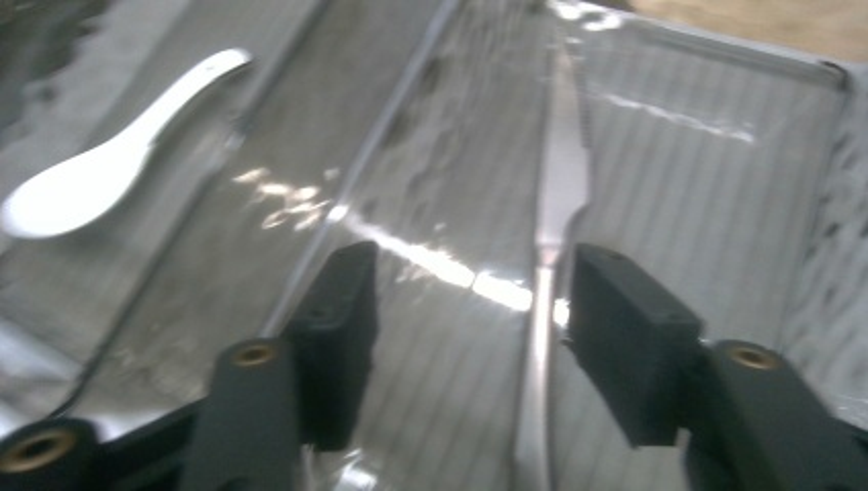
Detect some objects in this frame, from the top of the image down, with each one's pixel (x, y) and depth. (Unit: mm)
1. silver metal knife: [563, 176]; 200 mm
2. white spoon: [72, 193]; 209 mm

